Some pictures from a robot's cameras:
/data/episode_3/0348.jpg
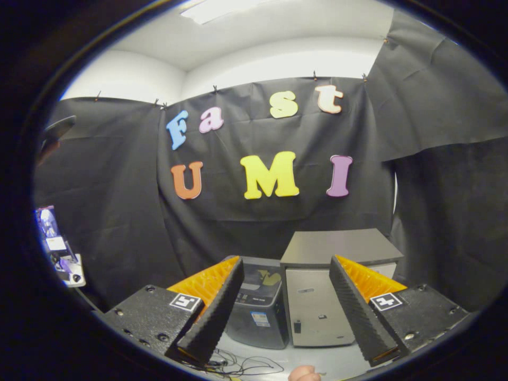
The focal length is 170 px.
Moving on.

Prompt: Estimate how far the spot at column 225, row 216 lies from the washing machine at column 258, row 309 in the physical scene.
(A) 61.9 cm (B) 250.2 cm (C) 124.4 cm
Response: (A)

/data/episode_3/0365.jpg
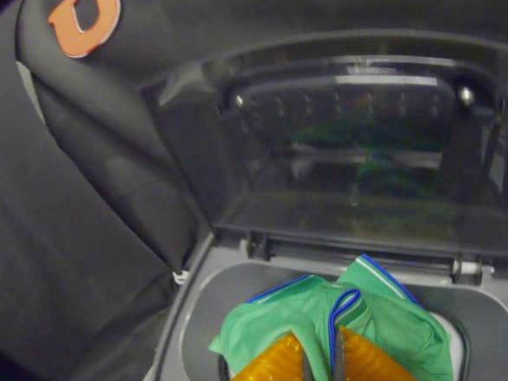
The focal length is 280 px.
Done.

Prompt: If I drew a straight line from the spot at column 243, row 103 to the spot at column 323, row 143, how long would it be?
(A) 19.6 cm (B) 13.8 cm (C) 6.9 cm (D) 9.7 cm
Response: (C)

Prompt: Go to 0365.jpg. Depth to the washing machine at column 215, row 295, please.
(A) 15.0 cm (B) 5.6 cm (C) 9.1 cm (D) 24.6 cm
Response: (D)

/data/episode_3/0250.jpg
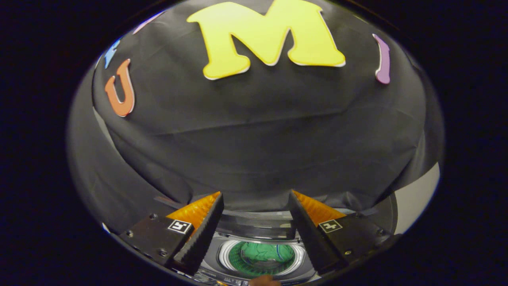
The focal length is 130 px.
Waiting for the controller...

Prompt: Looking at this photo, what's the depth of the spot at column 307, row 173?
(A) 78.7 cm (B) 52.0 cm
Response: (B)

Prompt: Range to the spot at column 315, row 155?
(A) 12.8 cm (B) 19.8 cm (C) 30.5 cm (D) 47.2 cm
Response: (D)

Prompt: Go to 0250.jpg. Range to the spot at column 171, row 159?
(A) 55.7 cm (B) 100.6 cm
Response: (A)

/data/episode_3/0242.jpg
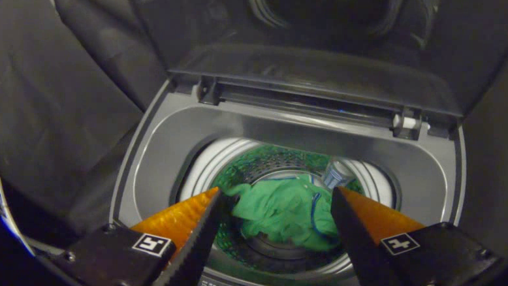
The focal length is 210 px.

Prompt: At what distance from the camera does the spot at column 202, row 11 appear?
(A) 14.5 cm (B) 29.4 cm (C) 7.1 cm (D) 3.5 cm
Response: (A)

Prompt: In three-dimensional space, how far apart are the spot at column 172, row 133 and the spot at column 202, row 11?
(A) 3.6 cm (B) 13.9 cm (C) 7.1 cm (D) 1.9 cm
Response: (B)

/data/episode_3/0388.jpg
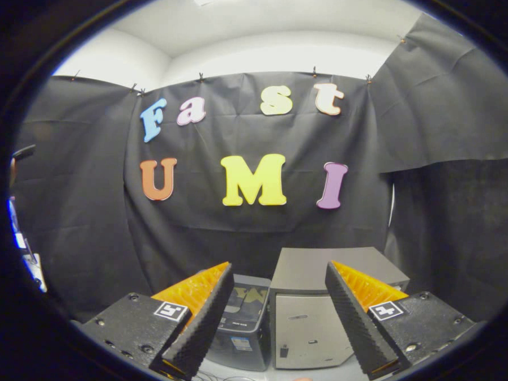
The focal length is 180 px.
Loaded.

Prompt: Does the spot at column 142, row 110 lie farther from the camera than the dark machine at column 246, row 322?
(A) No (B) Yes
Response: (B)

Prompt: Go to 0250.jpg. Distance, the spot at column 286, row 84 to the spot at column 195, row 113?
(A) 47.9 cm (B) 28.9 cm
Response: (B)

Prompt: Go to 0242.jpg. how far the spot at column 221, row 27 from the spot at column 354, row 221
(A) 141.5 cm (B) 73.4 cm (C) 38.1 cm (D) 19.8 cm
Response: (D)

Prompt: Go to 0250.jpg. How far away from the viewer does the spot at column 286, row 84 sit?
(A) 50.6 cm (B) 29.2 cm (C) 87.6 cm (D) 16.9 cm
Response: (B)

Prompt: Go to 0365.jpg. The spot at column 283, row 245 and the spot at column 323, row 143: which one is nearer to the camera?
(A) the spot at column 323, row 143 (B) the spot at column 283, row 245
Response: (A)

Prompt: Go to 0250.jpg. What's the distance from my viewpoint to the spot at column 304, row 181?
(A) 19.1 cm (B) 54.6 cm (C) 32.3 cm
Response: (B)

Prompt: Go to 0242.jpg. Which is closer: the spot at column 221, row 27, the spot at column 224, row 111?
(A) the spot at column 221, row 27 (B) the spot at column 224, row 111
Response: (A)

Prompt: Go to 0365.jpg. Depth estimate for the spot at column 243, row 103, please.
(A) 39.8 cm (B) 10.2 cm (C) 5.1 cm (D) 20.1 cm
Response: (D)

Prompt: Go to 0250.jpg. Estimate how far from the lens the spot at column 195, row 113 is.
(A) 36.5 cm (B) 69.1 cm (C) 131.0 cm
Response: (A)

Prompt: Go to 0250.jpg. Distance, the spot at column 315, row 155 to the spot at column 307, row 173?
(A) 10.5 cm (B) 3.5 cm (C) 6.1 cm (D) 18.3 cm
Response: (A)

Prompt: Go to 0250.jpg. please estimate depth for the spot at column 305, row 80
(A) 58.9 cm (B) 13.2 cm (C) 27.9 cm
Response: (C)

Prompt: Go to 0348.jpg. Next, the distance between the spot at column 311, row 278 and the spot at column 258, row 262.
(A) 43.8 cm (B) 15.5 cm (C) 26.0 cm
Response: (A)

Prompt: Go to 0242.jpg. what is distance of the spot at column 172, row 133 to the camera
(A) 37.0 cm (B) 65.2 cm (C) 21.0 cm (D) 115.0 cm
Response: (C)

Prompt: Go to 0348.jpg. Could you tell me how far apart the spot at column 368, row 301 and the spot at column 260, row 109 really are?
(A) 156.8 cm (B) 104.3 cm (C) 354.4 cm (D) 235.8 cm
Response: (B)

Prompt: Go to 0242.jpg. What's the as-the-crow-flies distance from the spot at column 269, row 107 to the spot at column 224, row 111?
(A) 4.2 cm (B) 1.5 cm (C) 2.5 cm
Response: (A)

